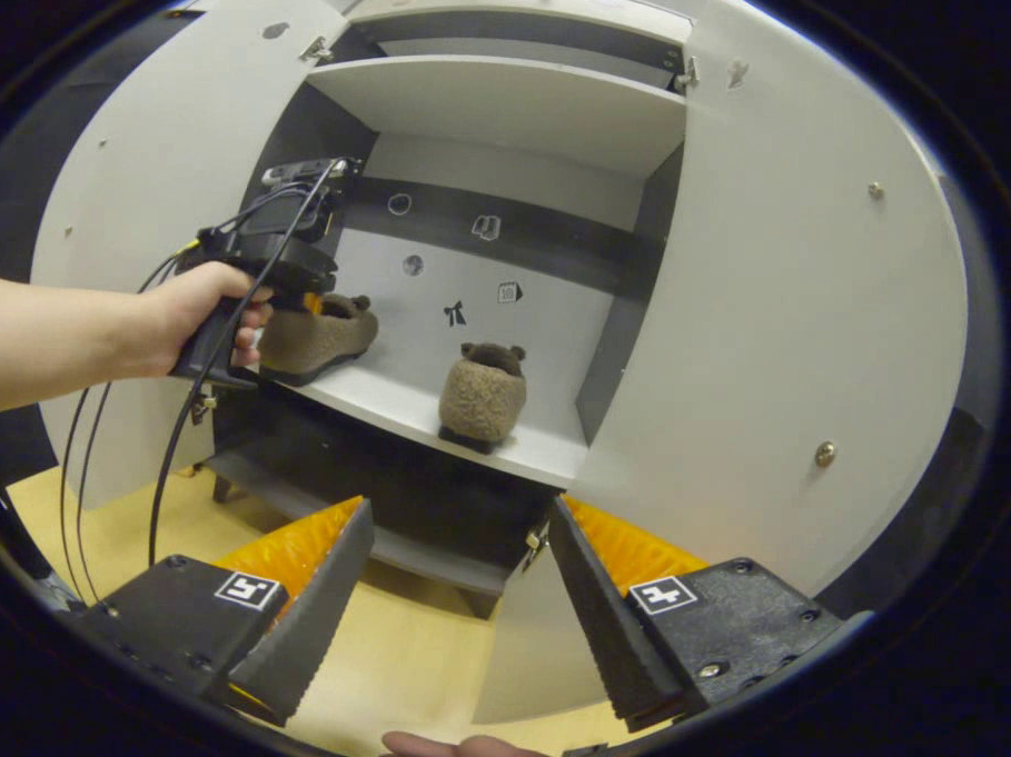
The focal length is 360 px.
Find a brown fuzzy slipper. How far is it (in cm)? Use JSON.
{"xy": [483, 399], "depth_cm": 29.6}
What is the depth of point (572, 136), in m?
0.39
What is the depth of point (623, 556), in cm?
9.3
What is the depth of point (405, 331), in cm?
61.6
